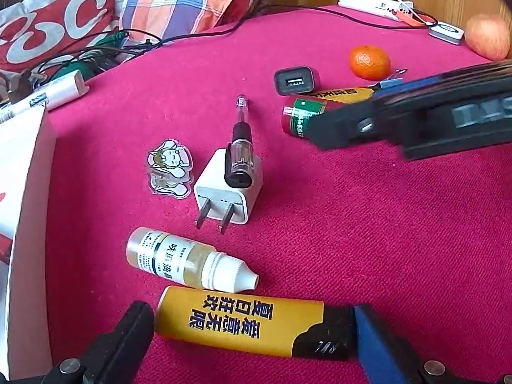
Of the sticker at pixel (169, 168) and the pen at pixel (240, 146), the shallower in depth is the pen.
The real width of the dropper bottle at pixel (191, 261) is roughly 1.9 centimetres.
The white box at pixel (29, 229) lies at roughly 12.9 centimetres from the camera.
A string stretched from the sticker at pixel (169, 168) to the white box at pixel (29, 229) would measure 8.7 centimetres.
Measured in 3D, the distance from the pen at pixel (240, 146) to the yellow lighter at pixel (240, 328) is 7.7 centimetres.
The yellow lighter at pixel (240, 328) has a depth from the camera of 10.8 centimetres.
